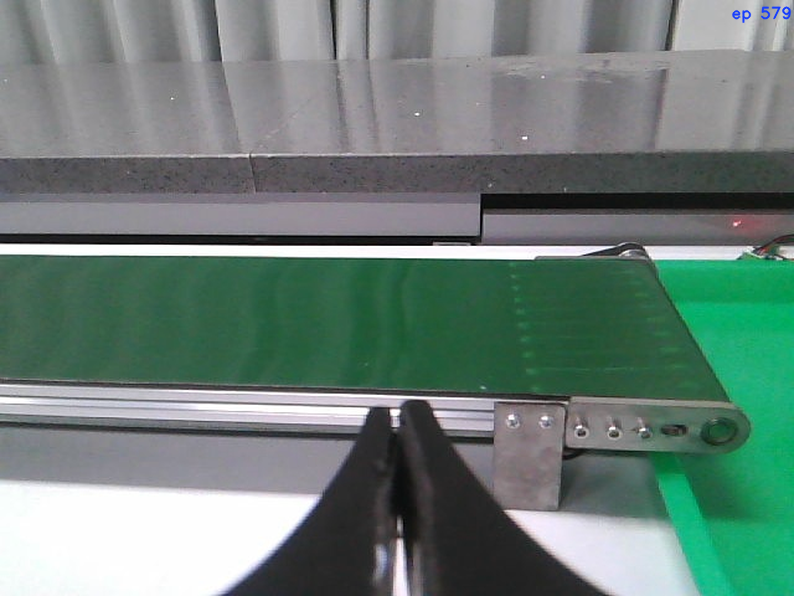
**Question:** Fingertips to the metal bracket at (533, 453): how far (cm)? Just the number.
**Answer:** 21

